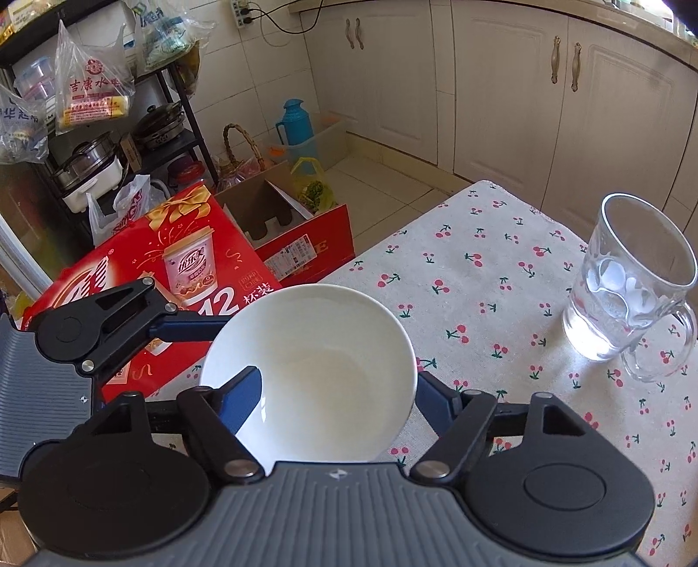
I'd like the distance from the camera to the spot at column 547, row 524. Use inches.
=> 1.4 in
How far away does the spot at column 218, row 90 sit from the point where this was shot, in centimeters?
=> 116.8 cm
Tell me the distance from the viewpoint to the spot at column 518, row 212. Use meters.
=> 0.279 m
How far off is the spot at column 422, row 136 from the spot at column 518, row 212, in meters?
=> 1.019 m
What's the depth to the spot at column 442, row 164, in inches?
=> 44.7 in
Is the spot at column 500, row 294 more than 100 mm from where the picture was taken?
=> Yes
